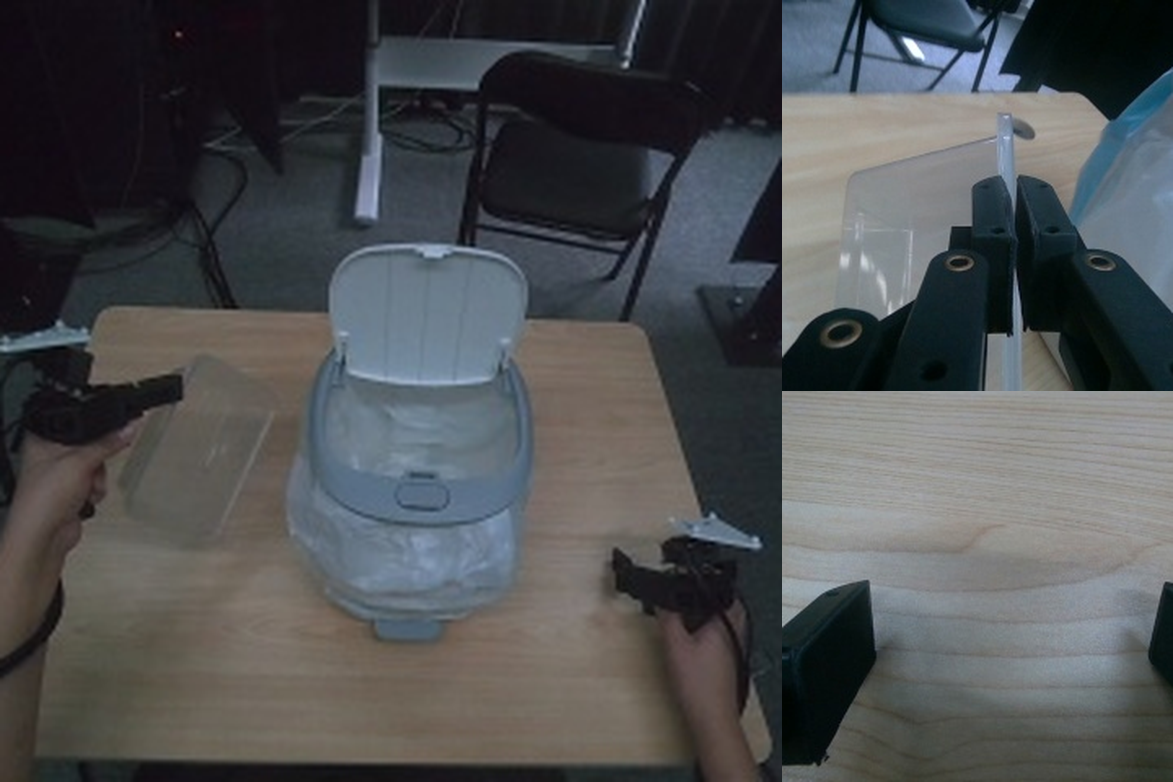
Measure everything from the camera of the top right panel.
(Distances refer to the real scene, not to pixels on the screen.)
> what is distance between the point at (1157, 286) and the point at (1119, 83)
136.9 centimeters
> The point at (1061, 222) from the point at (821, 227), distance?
27.5 centimeters
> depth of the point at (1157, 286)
19.4 centimeters
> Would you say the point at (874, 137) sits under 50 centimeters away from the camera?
yes
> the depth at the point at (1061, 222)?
8.3 centimeters
